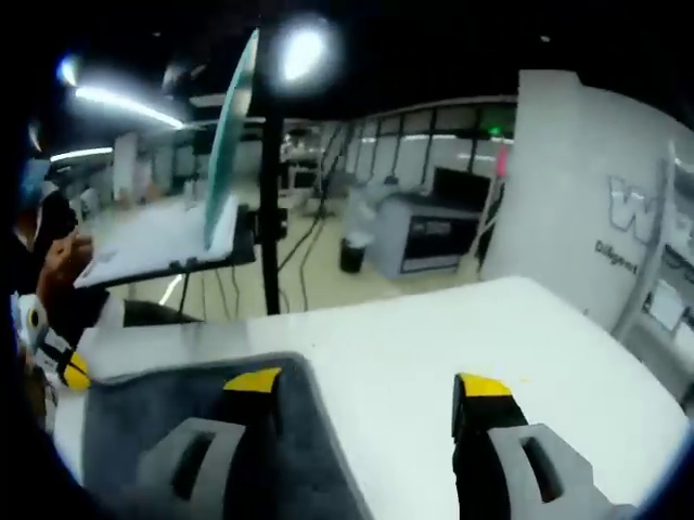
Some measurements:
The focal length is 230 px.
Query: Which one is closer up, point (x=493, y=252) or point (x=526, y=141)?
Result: point (x=526, y=141)
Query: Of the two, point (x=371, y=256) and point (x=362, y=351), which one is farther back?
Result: point (x=371, y=256)
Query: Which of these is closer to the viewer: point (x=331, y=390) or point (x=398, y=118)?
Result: point (x=331, y=390)
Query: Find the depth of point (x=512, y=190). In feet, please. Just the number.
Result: 6.0
